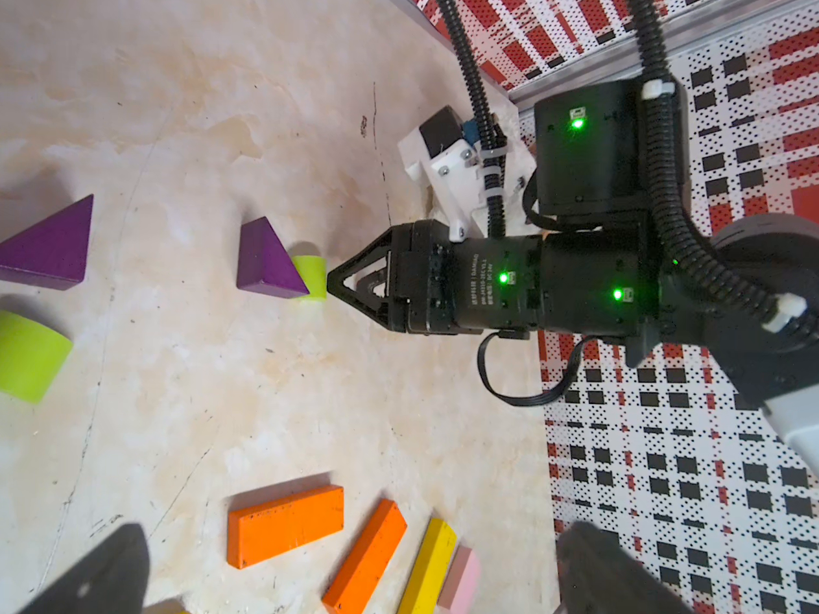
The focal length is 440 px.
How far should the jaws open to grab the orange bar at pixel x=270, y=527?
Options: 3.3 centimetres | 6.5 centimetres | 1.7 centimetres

3.3 centimetres

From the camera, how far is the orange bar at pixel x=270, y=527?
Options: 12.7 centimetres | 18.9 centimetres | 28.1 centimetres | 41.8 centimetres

28.1 centimetres

